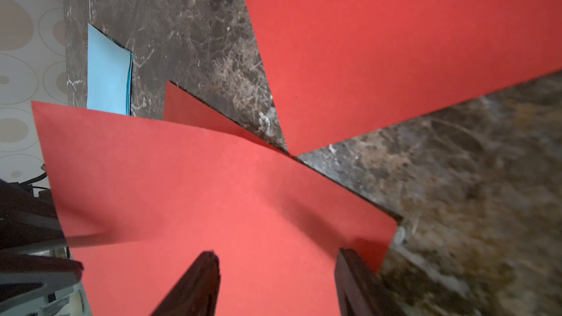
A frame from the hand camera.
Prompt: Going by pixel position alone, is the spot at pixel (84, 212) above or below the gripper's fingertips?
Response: above

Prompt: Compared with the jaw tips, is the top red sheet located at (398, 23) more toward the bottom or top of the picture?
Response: top

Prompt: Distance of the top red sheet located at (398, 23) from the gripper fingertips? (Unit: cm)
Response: 9.7 cm

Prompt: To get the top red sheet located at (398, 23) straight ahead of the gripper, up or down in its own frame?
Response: up

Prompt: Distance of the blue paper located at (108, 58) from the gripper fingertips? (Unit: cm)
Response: 32.4 cm

